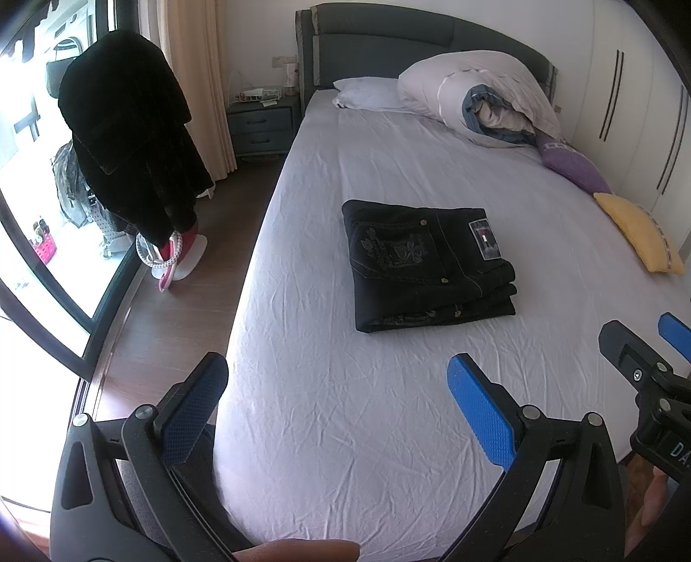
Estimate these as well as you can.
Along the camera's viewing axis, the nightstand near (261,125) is 1.51 m out.
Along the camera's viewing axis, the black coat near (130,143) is 0.53 m out.
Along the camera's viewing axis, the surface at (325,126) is 0.96 m out.
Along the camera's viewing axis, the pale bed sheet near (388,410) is 0.30 m out.
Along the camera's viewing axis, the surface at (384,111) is 1.17 m out.
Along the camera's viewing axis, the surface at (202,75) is 1.05 m out.
